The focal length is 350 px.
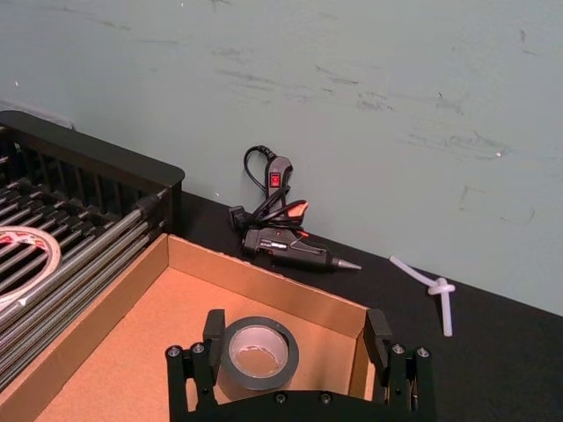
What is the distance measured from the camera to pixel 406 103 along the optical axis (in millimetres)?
300

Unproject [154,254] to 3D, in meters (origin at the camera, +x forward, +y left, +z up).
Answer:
(0.300, 0.112, -0.033)

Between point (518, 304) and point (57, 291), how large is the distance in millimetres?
428

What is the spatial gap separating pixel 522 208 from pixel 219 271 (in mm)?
285

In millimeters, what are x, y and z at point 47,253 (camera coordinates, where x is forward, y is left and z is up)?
(306, 210, -33)

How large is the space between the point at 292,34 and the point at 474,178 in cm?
20.9

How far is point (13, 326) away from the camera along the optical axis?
195 millimetres

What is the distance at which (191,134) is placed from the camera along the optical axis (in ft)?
1.284

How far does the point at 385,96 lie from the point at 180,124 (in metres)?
0.223

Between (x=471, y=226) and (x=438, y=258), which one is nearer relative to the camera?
(x=471, y=226)

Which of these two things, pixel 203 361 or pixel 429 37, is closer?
pixel 203 361

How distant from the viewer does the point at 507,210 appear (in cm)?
32.2

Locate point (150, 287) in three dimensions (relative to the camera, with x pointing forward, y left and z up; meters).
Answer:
(0.311, 0.120, -0.064)

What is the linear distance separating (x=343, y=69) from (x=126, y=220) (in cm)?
22.0

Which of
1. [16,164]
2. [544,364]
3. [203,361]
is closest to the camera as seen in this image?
[203,361]

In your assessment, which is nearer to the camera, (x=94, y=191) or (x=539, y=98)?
(x=539, y=98)

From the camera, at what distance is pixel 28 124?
1.106 ft

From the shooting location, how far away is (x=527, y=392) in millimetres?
289

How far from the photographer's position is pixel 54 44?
1.284 ft

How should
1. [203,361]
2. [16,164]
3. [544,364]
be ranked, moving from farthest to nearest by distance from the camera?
[16,164] → [544,364] → [203,361]

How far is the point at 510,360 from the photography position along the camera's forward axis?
1.024 ft

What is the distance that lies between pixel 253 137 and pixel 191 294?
0.171 metres

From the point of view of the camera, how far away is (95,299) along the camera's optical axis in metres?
0.250
